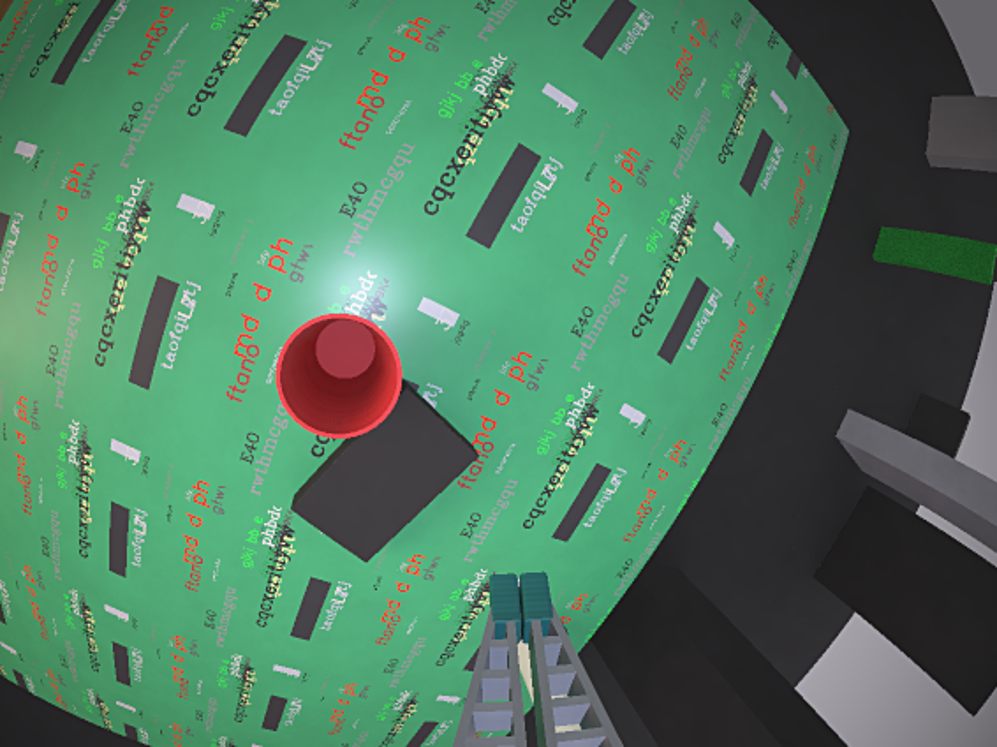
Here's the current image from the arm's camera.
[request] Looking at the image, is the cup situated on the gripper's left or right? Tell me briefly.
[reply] Left.
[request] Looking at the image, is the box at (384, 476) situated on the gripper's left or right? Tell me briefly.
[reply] Left.
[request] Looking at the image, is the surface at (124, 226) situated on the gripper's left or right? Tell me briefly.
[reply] Left.
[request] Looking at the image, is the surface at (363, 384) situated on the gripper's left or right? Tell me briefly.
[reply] Left.
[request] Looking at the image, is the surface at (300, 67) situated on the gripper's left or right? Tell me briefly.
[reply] Left.
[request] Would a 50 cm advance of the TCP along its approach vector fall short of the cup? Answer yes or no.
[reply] No.
